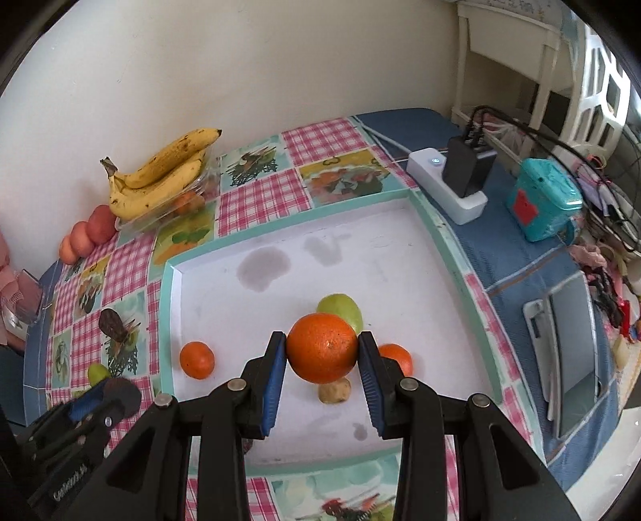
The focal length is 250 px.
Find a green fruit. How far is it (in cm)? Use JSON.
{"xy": [339, 304], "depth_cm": 18.5}
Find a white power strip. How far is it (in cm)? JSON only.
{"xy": [426, 163], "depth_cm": 26.9}
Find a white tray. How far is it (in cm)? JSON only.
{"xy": [377, 254], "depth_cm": 24.1}
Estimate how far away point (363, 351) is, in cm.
9.6
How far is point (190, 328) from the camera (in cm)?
23.5
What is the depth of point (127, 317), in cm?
26.2
